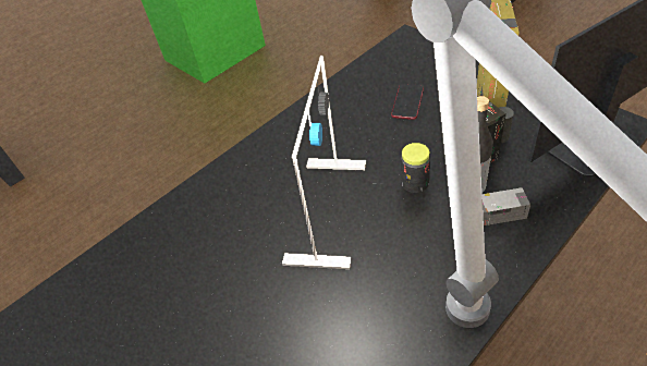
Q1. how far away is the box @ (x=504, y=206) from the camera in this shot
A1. 1.25 meters

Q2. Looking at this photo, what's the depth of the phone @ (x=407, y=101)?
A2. 1.63 meters

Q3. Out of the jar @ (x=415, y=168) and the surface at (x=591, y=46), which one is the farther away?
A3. the jar @ (x=415, y=168)

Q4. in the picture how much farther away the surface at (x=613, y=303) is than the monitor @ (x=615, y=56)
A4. 0.74 meters

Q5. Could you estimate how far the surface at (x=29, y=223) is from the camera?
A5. 2.60 meters

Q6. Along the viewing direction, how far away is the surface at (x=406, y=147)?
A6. 1.34 meters

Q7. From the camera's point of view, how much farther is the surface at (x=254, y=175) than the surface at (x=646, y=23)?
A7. 0.29 meters

